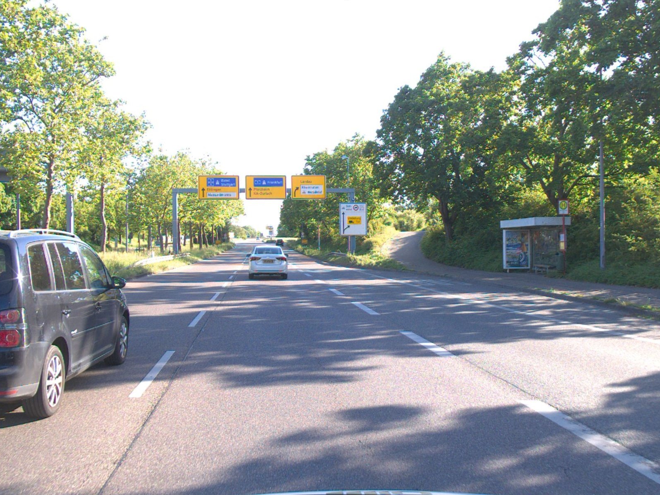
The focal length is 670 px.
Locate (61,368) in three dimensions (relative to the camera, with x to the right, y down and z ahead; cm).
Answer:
(-250, 108, 627)

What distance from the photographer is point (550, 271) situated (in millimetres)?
28431

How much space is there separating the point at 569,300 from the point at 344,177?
46.5m

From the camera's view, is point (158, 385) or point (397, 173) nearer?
point (158, 385)

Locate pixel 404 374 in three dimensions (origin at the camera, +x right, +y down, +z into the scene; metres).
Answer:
(0.88, 1.43, 7.89)

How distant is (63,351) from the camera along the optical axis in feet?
20.7

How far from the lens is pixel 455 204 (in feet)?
137

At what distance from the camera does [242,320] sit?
13.2 metres

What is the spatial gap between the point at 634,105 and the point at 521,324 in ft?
44.3

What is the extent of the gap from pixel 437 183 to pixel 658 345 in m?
28.2

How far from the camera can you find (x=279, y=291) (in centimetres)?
2130

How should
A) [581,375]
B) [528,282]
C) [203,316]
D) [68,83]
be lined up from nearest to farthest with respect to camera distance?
[581,375]
[203,316]
[528,282]
[68,83]

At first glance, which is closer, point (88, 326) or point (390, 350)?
point (88, 326)

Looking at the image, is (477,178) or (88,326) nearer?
(88,326)

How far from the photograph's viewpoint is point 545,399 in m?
6.42

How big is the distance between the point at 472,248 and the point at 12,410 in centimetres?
3546

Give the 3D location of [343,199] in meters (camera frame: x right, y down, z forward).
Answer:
(1.36, -4.43, 64.93)

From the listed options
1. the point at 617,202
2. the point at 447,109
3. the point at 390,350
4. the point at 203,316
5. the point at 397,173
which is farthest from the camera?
the point at 397,173

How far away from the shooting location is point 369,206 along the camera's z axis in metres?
66.1

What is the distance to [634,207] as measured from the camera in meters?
26.4

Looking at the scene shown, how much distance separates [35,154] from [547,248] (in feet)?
78.5

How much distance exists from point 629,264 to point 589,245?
24.5 ft

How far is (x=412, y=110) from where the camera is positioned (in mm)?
37606
